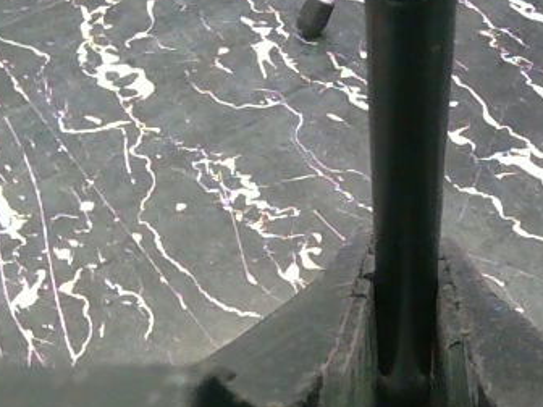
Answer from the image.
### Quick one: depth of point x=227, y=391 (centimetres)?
4.2 cm

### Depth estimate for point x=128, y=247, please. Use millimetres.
373 mm

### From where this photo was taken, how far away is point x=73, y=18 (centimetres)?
49.5 cm

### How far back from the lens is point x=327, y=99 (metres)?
0.423 m

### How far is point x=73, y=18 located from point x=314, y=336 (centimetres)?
44.9 cm

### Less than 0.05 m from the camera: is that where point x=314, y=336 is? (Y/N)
N

